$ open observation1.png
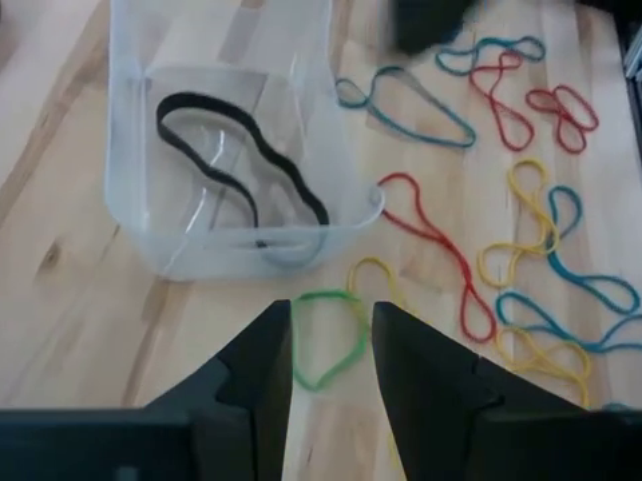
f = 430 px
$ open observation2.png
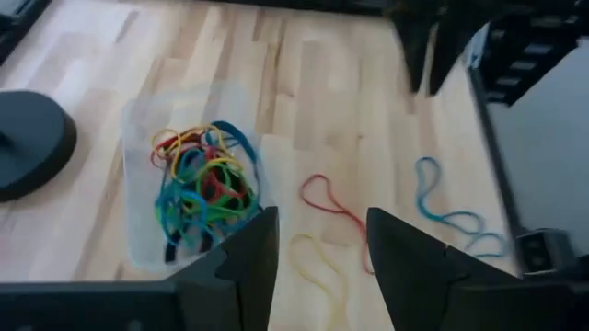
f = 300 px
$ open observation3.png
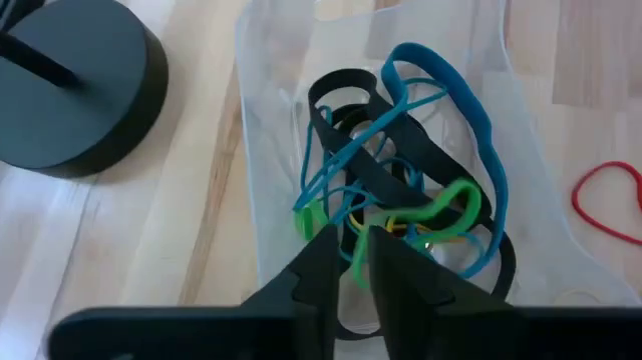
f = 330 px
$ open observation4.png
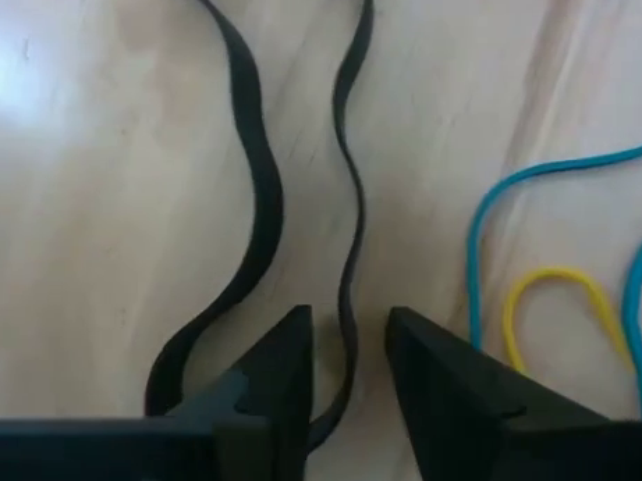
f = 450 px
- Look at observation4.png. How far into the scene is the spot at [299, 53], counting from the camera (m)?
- Estimated at 0.107 metres.
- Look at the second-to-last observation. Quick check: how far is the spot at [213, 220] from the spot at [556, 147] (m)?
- Straight line: 0.233 metres.
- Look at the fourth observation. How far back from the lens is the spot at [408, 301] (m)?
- Roughly 0.103 metres from the viewpoint.
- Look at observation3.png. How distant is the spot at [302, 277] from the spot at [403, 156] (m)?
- About 0.126 metres apart.
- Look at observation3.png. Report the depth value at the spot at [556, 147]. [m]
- It's 0.205 metres away.
